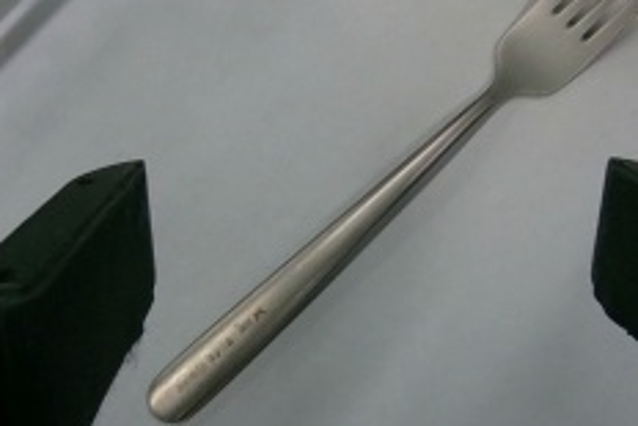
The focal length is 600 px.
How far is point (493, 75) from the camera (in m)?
0.174
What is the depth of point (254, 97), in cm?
17.4
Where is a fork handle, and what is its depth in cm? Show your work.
Pixel: (218, 353)
Edge pixels: (153, 414), (498, 99)
Apparent size = √((498 - 153)² + (414 - 99)²) = 467 px
Physical size ≈ 12.6 cm
Distance from the camera = focal length × physical size / apparent size = 600 × 12.6 / 467 = 16.2 cm
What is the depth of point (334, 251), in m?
0.160
